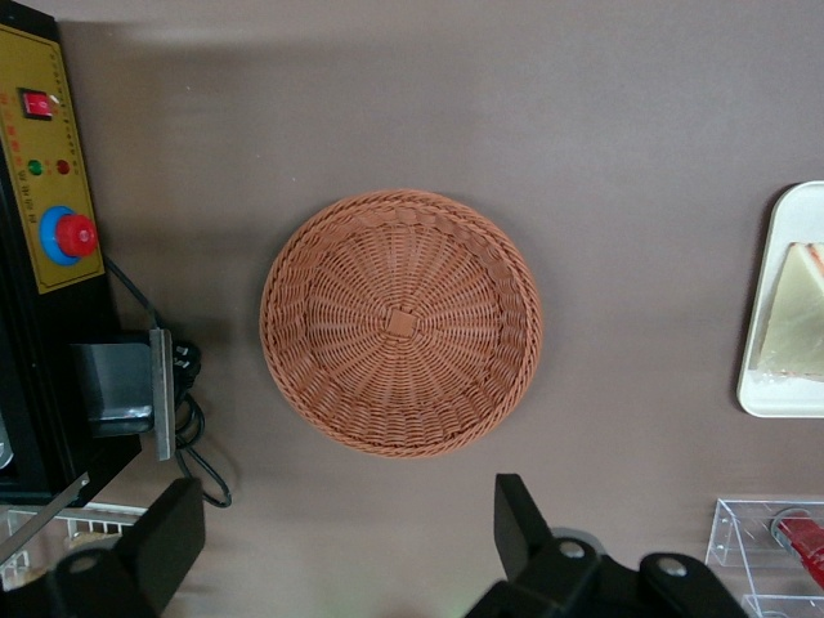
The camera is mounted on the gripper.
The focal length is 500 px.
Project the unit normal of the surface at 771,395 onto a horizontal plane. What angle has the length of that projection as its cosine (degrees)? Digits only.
89
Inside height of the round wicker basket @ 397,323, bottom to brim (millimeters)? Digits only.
46
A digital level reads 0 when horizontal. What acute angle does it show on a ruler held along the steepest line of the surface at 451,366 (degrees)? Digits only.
5
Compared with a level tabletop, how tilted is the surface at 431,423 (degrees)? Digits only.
51
